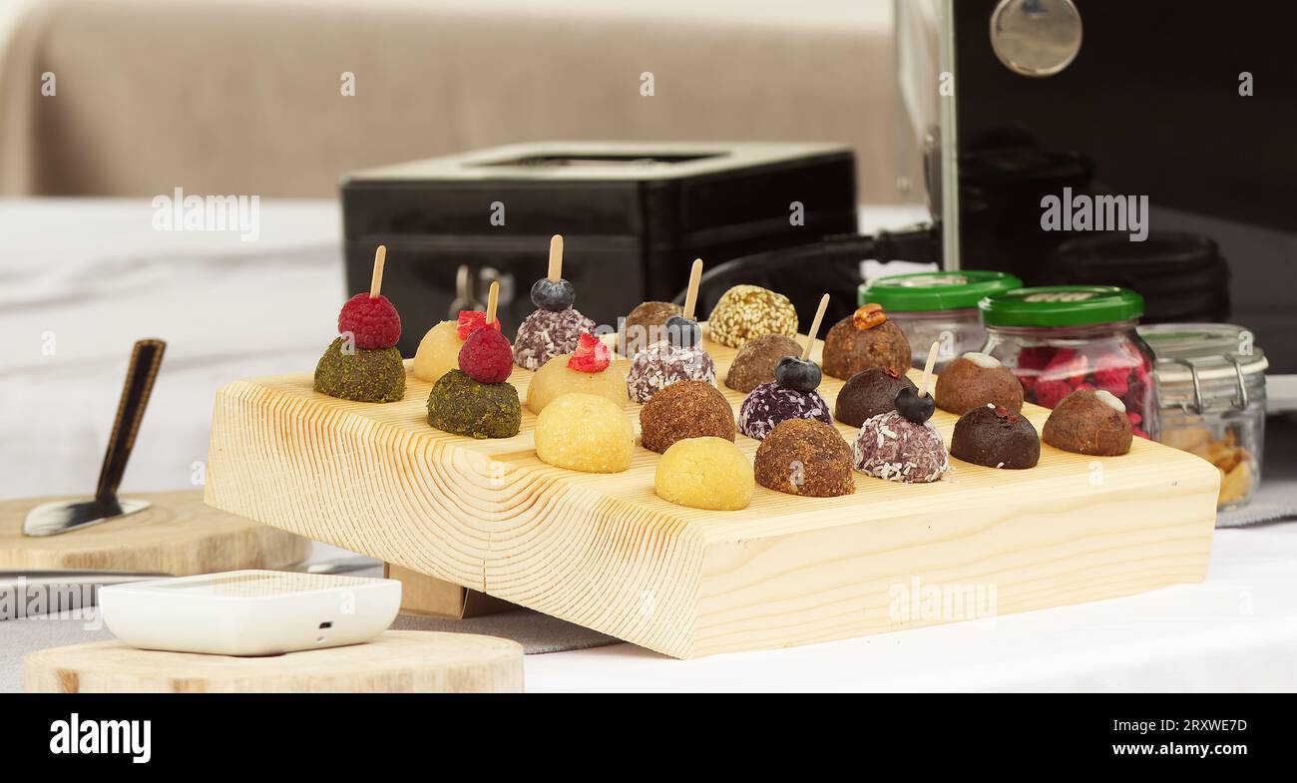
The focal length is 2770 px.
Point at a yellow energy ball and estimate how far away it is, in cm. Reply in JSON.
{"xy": [704, 475], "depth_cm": 105.7}
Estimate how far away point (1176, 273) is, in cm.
144.5
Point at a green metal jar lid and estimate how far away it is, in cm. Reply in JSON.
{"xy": [1062, 306], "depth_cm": 124.3}
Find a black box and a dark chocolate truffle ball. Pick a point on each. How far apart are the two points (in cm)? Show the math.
Black box: pixel (592, 215), depth ≈ 154.5 cm
Dark chocolate truffle ball: pixel (805, 459), depth ≈ 108.3 cm
Difference in the image plane ≈ 15.6 cm
Depth difference = 154.5 - 108.3 = 46.2 cm
Straight-line distance = √(difference in the image plane² + depth difference²) = √(15.6² + 46.2²) = 48.8 cm
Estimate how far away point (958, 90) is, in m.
1.442
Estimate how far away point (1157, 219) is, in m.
1.432
